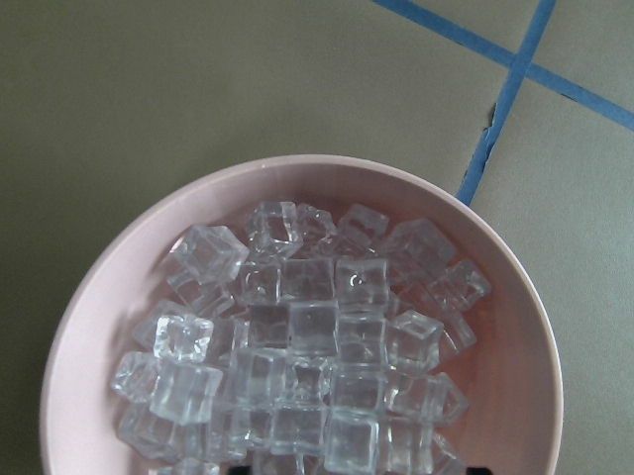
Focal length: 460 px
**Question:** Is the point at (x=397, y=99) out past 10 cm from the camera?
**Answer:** Yep

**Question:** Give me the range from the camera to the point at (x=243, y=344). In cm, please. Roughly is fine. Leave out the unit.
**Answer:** 21

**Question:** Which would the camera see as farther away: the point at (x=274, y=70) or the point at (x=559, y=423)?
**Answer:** point at (x=274, y=70)

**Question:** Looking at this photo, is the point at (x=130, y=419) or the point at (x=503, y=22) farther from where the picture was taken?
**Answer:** point at (x=503, y=22)

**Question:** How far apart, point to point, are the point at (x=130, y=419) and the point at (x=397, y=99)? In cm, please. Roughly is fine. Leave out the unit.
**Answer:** 23

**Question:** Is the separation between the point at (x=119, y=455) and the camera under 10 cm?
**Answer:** Nope

